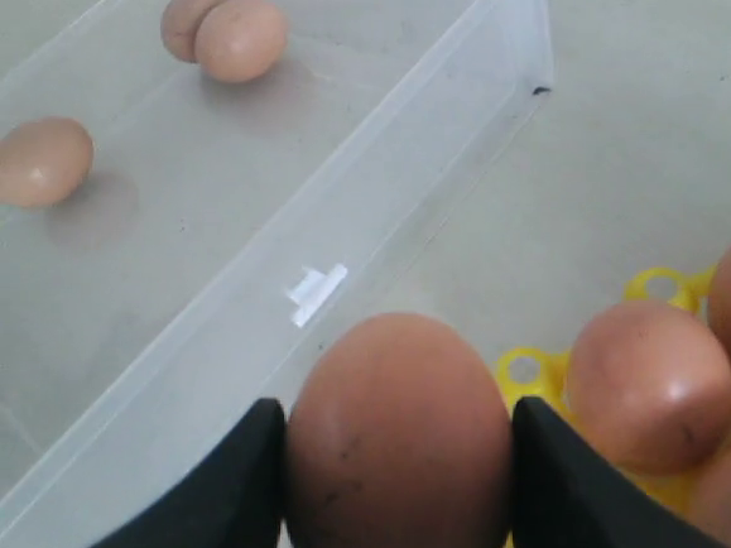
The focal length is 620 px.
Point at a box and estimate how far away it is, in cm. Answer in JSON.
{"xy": [164, 296], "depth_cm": 30.4}
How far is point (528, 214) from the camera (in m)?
0.278
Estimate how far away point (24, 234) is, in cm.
35.9
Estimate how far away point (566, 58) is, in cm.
33.1
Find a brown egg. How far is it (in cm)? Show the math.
Pixel: (399, 447)
Opposite edges: (287, 459), (511, 459)
Span in the image = 511 - 287 = 224 px
Physical span ≈ 3.7 cm
Depth = focal length × physical span / span in the image = 620 × 3.7 / 224 = 10.2 cm
